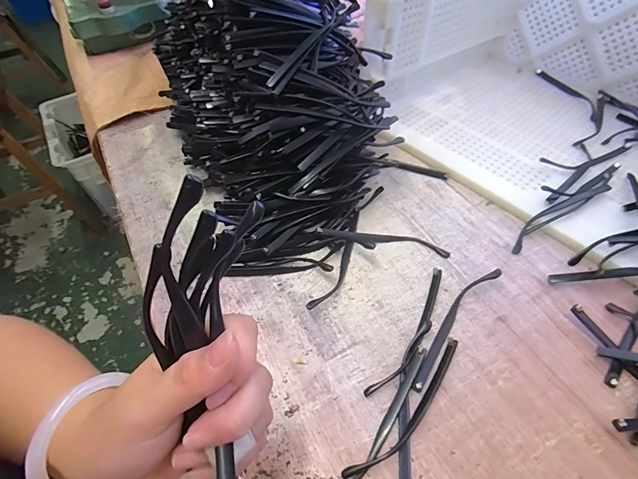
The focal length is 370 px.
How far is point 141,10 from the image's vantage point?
65.3 centimetres

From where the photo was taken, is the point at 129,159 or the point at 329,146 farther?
the point at 129,159

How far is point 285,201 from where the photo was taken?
380 millimetres

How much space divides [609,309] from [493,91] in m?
0.362

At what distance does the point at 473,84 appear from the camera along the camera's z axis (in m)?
0.559

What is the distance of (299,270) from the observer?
14.73 inches

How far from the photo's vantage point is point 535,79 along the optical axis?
0.563 metres

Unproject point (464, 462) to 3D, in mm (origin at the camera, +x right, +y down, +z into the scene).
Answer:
(105, 161, 263)

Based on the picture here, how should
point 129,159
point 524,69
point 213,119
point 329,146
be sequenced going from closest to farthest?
point 329,146
point 213,119
point 129,159
point 524,69

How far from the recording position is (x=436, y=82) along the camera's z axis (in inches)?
21.65

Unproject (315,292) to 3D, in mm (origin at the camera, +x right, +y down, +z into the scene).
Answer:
(-3, 51, 357)

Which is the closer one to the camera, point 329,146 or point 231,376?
point 231,376

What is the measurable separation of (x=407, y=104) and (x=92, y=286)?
1.243 metres

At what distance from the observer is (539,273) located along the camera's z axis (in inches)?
13.94

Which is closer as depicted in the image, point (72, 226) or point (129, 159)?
point (129, 159)

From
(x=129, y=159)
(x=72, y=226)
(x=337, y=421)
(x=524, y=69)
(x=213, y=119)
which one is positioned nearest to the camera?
(x=337, y=421)

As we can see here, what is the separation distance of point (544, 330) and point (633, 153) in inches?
11.50

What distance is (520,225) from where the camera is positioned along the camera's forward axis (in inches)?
15.33

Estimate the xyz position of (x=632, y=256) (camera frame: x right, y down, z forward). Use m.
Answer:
(0.301, 0.016, 0.343)

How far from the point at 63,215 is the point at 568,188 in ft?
5.618

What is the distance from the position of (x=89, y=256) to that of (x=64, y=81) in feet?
4.472

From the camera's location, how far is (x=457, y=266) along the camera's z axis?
14.38 inches

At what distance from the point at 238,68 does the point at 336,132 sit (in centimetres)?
12.0
